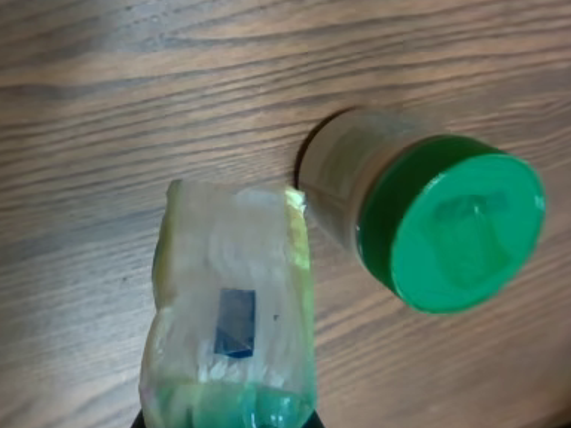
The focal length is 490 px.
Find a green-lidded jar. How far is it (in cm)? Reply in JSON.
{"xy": [423, 196], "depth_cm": 16.4}
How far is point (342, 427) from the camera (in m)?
0.337
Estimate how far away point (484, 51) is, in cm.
24.2
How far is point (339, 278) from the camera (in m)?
0.279
